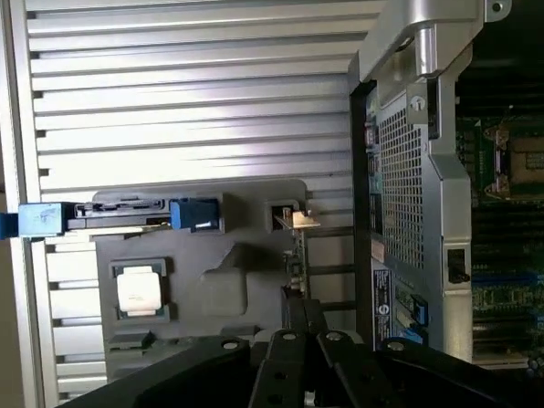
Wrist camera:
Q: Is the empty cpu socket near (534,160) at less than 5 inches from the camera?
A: No.
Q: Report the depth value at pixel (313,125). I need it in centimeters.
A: 36.1 centimeters.
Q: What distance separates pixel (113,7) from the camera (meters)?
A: 0.358 meters.
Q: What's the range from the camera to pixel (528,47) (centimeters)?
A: 31.2 centimeters.
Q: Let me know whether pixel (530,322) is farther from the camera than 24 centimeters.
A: Yes.
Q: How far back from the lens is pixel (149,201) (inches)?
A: 8.4 inches.
